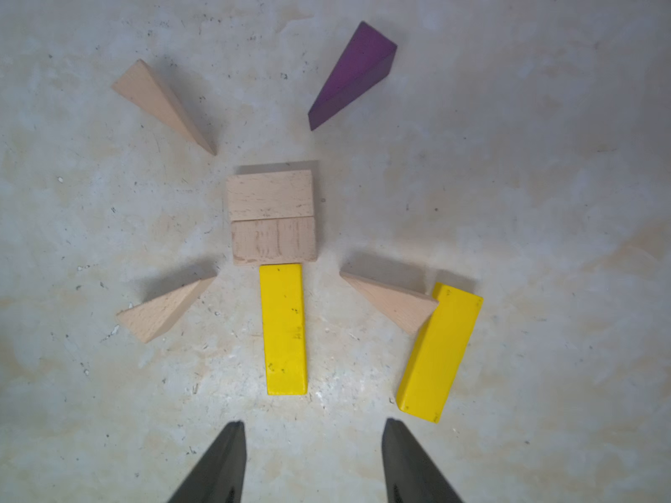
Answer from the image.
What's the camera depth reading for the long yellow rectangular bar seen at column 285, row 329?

19.7 cm

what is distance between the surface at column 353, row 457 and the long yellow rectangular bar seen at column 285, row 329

11.4 cm

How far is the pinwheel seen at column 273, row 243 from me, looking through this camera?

19.4 cm

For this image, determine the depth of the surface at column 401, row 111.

20.2 cm

